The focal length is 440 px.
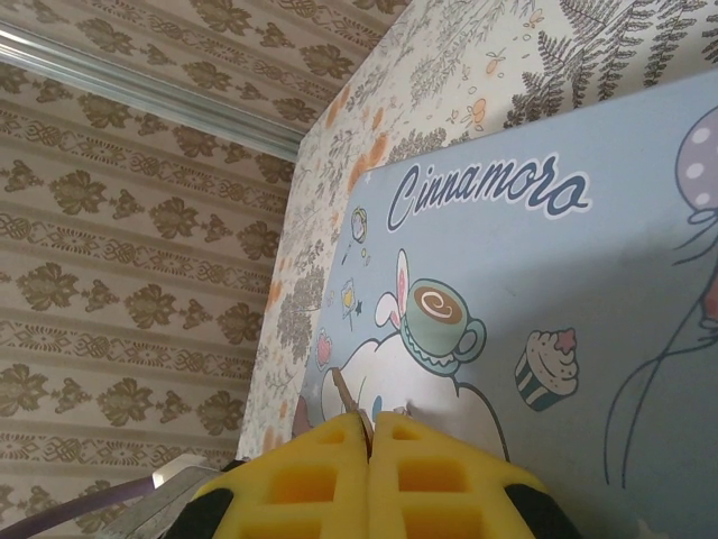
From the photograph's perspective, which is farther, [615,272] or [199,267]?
[199,267]

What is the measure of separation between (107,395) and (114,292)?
0.148 meters

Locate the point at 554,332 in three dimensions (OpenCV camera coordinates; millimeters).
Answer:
(38, 12, 86)

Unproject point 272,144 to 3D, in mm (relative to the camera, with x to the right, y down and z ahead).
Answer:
(-156, -216, 757)

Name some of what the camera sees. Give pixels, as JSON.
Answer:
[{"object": "thin key", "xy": [343, 395]}]

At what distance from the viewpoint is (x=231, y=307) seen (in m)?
0.712

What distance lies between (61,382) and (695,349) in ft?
2.381

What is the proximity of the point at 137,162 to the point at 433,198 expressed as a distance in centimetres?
67.3

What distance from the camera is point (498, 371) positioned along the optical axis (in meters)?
0.095

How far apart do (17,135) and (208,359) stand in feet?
1.378

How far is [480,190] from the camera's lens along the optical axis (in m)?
0.116

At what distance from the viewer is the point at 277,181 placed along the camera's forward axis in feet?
2.531

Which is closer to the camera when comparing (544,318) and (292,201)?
(544,318)

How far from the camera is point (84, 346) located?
61.8 cm

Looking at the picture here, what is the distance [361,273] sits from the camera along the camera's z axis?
0.548 ft

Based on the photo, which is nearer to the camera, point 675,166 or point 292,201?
point 675,166

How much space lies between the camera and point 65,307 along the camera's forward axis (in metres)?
0.614

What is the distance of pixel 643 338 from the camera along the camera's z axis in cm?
7.1
